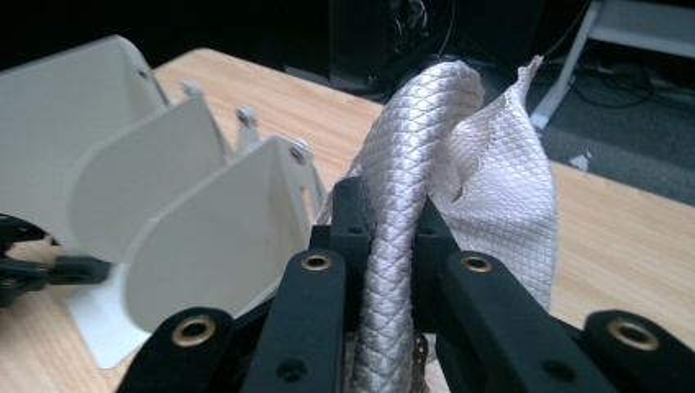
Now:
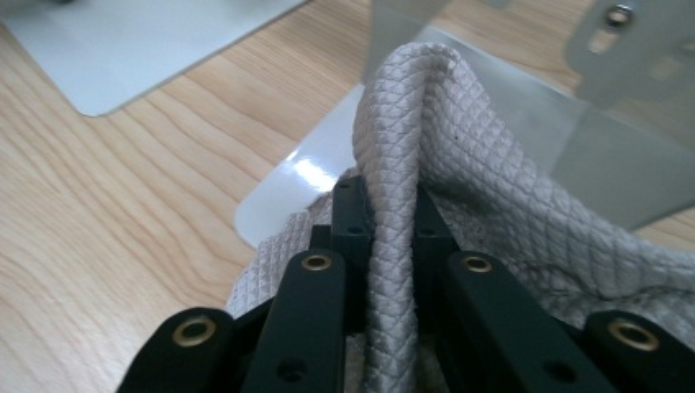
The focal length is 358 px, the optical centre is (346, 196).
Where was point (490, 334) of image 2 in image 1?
on the gripper
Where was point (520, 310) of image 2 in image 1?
on the gripper
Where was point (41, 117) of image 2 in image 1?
[79, 371]
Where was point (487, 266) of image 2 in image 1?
on the gripper
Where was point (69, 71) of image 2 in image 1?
[97, 335]
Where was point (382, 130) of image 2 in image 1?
moved
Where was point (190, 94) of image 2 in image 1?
hidden
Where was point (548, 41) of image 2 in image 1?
hidden
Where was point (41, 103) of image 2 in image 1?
[80, 361]
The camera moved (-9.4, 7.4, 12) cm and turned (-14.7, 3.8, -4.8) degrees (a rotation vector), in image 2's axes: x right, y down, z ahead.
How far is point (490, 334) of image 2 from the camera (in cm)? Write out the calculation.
In image 1: it moves with the camera, so can't triangulate
Depth by eye ≈ 5.3 cm
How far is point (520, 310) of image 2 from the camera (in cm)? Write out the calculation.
In image 1: it moves with the camera, so can't triangulate
Depth by eye ≈ 5.8 cm
